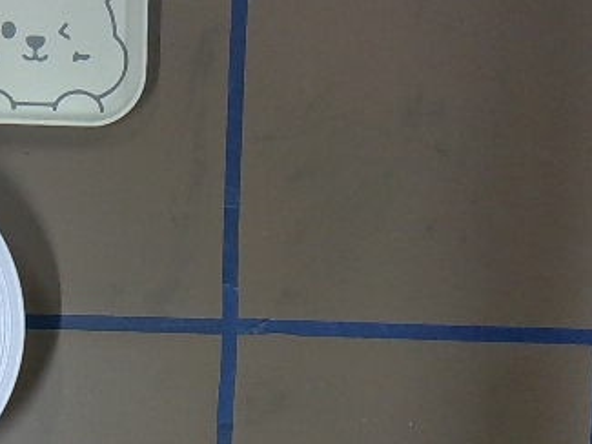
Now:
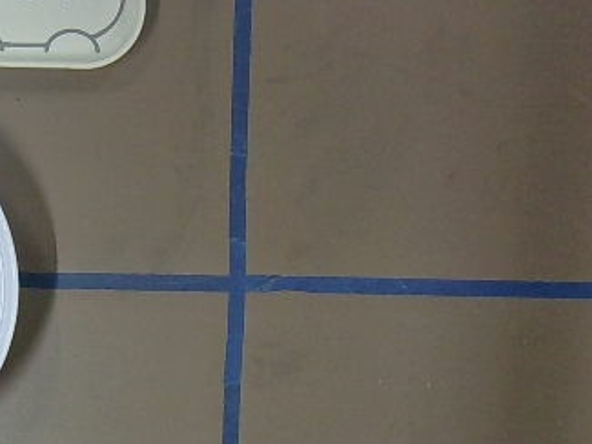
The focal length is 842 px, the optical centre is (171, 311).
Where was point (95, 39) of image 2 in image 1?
[100, 99]
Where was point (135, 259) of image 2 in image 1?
[134, 302]
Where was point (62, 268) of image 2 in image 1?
[66, 310]
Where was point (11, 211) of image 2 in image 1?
[19, 257]
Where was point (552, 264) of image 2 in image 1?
[526, 311]
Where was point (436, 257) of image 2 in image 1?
[416, 303]
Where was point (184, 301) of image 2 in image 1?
[180, 342]
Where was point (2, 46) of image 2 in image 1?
[14, 105]
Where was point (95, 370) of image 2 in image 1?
[95, 407]
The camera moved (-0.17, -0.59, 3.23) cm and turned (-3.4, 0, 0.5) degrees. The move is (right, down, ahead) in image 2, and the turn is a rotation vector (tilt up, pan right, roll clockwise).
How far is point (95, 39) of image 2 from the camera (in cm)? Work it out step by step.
In image 1: (100, 99)
Lens distortion: small
Corrected for the turn = (100, 99) rotated by (3.4, 0, -0.5) degrees = (97, 46)
Disparity in y = 46 - 39 = 7 px, too small to triangulate
Estimated depth ≈ 49.1 cm
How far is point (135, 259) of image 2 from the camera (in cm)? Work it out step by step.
In image 1: (134, 302)
Lens distortion: small
Corrected for the turn = (134, 302) rotated by (3.4, 0, -0.5) degrees = (134, 252)
Disparity in y = 252 - 259 = -7 px, too small to triangulate
Estimated depth ≈ 50.8 cm
